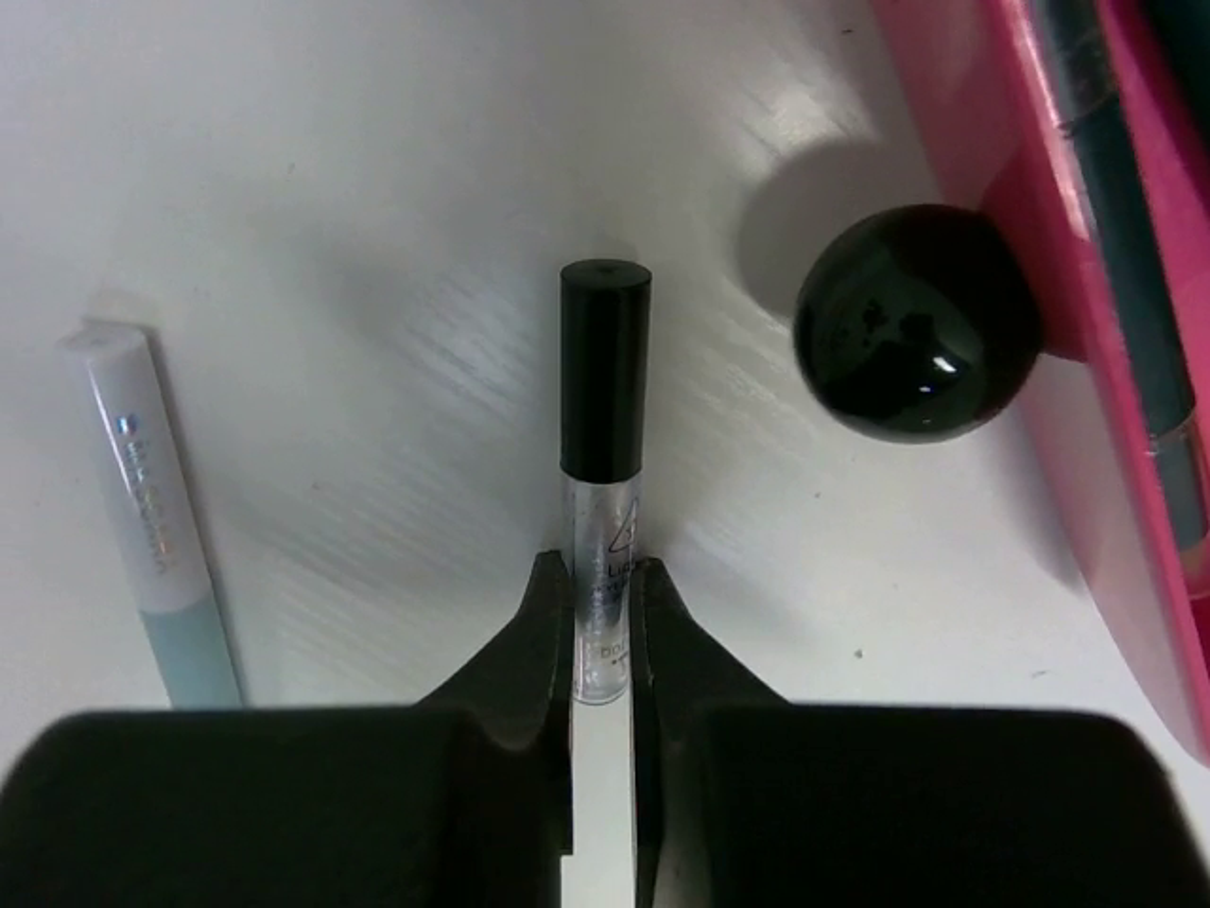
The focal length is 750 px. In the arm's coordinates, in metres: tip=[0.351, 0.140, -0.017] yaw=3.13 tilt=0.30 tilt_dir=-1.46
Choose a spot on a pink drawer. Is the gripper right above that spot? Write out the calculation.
Pink drawer: pixel (984, 114)
Going straight down, the gripper lands at: (604, 571)
Gap right in the image: about 0.043 m
Gap up in the image: about 0.088 m
Image right, in the arm's axes = (cos(yaw), sin(yaw)) = (cos(3.13), sin(3.13)) = (-1.000, 0.012)
Image up, in the arm's axes = (-sin(yaw), cos(yaw)) = (-0.012, -1.000)
Move = gap right * image right + gap up * image up = 0.043 * (-1.000, 0.012) + 0.088 * (-0.012, -1.000) = (-0.044, -0.087) m
New position = tip + move = (0.351, 0.140) + (-0.044, -0.087) = (0.307, 0.053) m
Length of the move = sqrt((-0.044)^2 + (-0.087)^2) = 0.097 m
Lined up (within 0.02 m)? 0.097 >= 0.02, so no
